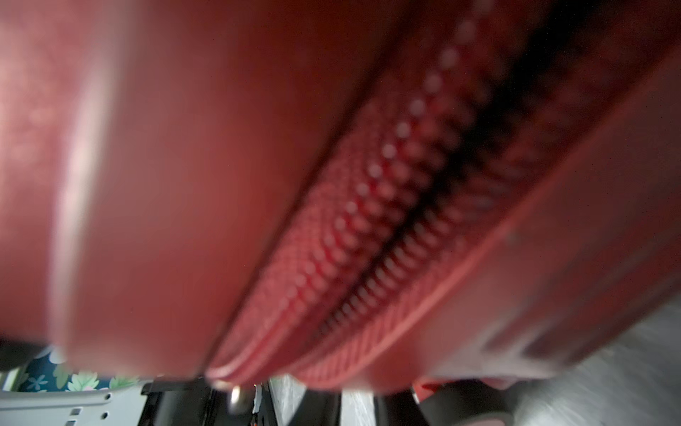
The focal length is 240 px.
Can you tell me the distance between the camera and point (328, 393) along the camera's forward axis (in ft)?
0.207

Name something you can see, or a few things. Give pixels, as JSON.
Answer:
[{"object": "zipper", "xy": [387, 240]}]

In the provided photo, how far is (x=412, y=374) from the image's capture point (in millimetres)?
50

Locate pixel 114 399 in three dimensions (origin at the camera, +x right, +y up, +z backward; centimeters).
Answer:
(-30.2, -22.7, -29.7)

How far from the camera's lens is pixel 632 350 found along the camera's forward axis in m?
0.098

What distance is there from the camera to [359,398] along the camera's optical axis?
0.212 metres

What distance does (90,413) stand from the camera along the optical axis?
0.284m

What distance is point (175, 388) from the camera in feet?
1.080

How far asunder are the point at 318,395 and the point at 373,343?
3.4 centimetres

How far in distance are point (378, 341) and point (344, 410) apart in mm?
242

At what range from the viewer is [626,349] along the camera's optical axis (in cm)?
9.9

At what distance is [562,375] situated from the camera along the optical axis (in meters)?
0.112

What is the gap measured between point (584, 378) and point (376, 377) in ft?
0.398

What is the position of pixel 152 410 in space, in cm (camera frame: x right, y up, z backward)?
(-25.8, -24.3, -30.1)
